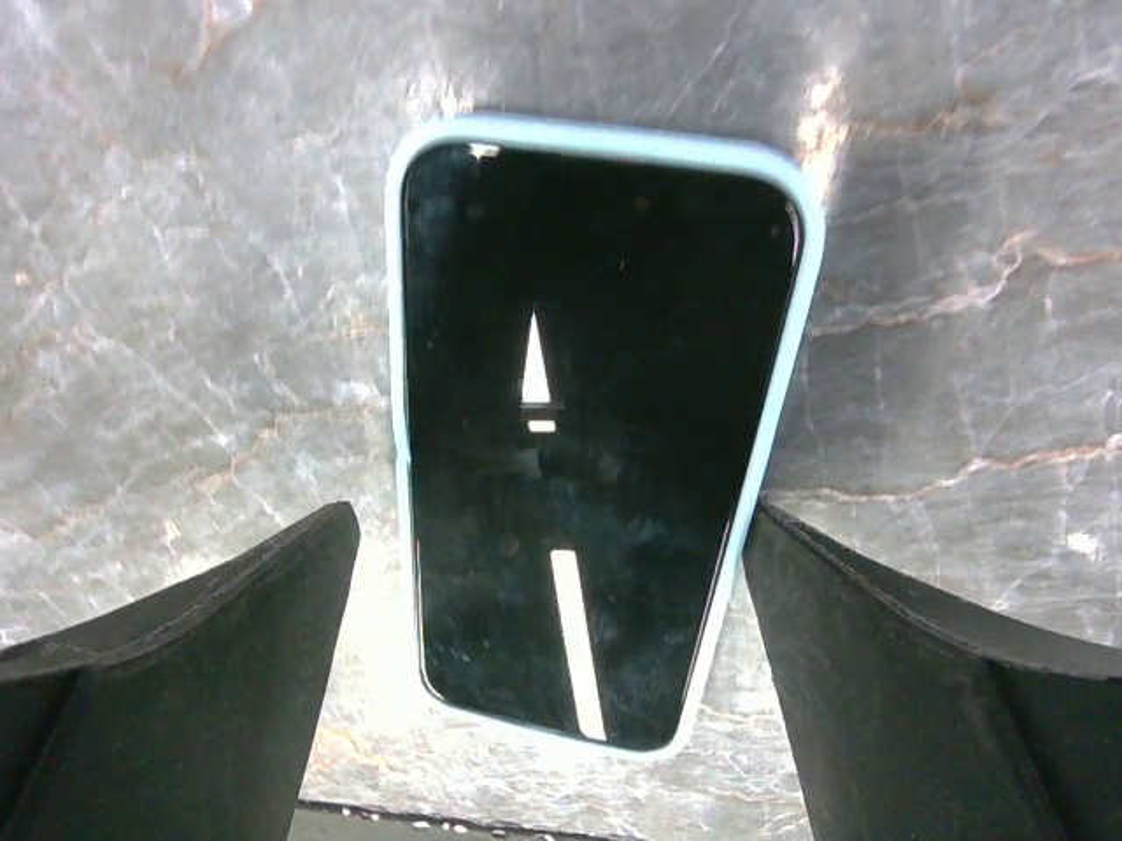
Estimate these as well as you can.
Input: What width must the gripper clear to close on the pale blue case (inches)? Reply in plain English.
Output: In reality, the pale blue case is 3.1 inches wide.
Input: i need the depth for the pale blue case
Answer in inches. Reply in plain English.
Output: From the lens, the pale blue case is about 5.5 inches away.
